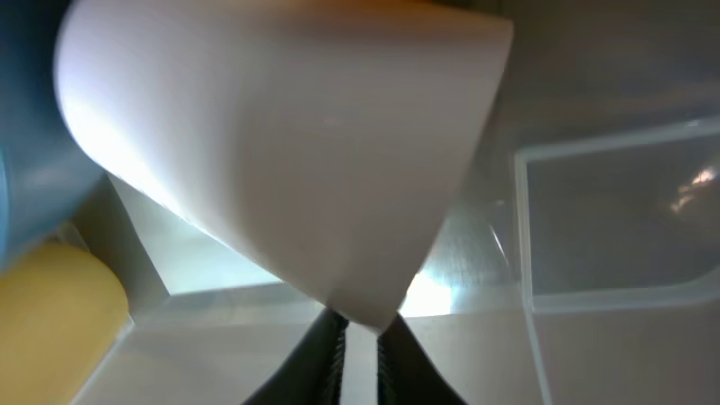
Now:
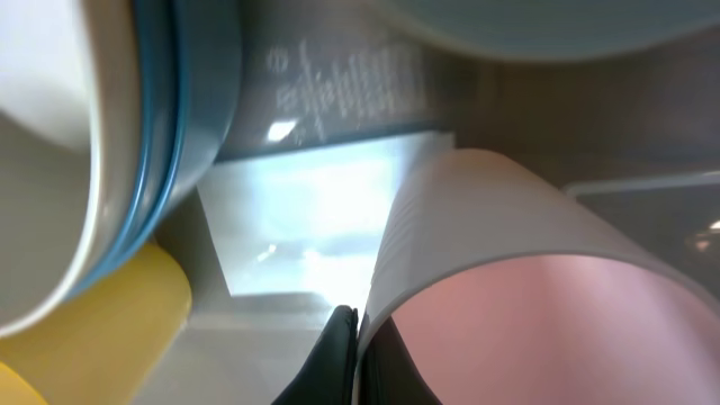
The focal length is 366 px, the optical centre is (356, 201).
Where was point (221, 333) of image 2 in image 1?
[170, 334]
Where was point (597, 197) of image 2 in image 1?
[556, 157]
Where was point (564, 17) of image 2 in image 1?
out of view
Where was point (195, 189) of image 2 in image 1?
[108, 183]
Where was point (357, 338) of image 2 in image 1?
on the gripper
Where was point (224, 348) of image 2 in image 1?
[177, 348]
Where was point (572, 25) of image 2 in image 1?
out of view
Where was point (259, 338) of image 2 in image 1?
[210, 336]
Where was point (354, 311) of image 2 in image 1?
on the gripper
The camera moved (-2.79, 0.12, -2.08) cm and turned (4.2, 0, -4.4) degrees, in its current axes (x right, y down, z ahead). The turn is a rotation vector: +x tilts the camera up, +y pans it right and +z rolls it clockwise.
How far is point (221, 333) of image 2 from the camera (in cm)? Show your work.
Same point in image 1: (170, 334)
Lens distortion: small
Without the rotation = (170, 334) rotated by (-4.2, 0, 4.4) degrees = (154, 350)
Parallax in x = 154 − 221 = -67 px
Pixels from centre = 154 − 356 = -202 px
Depth = (focal length × move right − pixels from centre × move ahead) ÷ parallax = (366 × (-2.79) − (-202) × (-2.08)) ÷ (-67) = (-1021.14 − 420.16) ÷ (-67) = -1441.3 ÷ (-67) = 21.5 cm
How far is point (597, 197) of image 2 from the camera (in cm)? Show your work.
Same point in image 1: (556, 157)
Lens distortion: small
Without the rotation = (556, 157) rotated by (-4.2, 0, 4.4) degrees = (557, 199)
Parallax in x = 557 − 597 = -40 px
Pixels from centre = 557 − 356 = 201 px
Depth = (focal length × move right − pixels from centre × move ahead) ÷ parallax = (366 × (-2.79) − 201 × (-2.08)) ÷ (-40) = (-1021.14 − (-418.08)) ÷ (-40) = -603.06 ÷ (-40) = 15.1 cm
